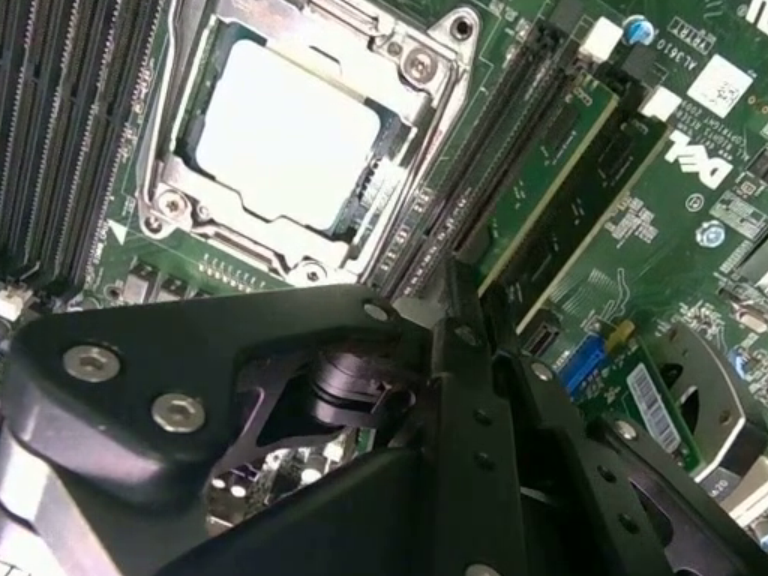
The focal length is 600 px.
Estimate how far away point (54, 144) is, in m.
0.171
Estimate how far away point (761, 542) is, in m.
0.229
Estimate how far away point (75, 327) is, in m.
0.075
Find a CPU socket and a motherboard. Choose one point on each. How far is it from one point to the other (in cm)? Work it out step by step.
CPU socket: pixel (306, 108), depth ≈ 15.8 cm
Motherboard: pixel (416, 123), depth ≈ 16.1 cm
Gap in the image plane ≈ 2.9 cm
Depth gap = 16.1 - 15.8 = 0.3 cm
Straight-line distance = sqrt(gap in the image plane^2 + depth gap^2) = sqrt(2.9^2 + 0.3^2) = 2.9 cm
